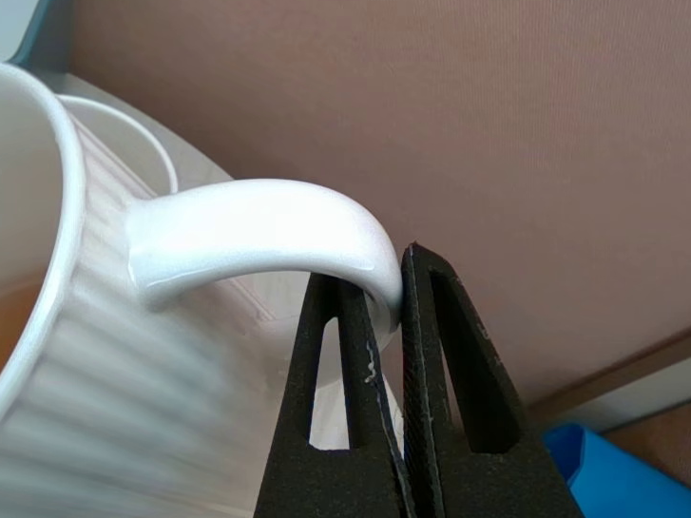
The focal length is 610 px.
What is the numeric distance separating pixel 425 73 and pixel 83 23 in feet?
0.64

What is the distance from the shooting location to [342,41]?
13.49 inches

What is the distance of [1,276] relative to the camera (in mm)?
143

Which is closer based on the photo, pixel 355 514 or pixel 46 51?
pixel 355 514

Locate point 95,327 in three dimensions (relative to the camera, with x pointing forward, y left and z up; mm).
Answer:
(79, 33, -9)

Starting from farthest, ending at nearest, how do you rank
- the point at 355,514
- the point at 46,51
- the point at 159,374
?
the point at 46,51 → the point at 159,374 → the point at 355,514

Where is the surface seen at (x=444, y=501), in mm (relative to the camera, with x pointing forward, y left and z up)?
(73, -12, -29)

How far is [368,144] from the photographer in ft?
1.28

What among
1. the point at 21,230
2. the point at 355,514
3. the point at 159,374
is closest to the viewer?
the point at 355,514

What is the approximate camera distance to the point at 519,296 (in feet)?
1.59

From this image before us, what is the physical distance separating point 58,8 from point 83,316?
262 millimetres

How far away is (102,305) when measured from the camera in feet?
0.26

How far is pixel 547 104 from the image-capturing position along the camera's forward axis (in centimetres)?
35.0

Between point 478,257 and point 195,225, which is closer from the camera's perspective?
point 195,225

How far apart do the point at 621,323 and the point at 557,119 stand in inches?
8.39

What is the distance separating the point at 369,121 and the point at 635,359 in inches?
12.83

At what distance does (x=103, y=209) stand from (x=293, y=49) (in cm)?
29.1

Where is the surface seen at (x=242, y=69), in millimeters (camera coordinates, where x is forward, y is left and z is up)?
(364, 61, 111)

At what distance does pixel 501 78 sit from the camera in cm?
34.2

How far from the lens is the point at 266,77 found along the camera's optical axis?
36.5cm

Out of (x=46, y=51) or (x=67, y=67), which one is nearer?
(x=46, y=51)

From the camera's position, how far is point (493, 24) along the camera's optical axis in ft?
1.06

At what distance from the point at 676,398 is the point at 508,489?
52.8 cm
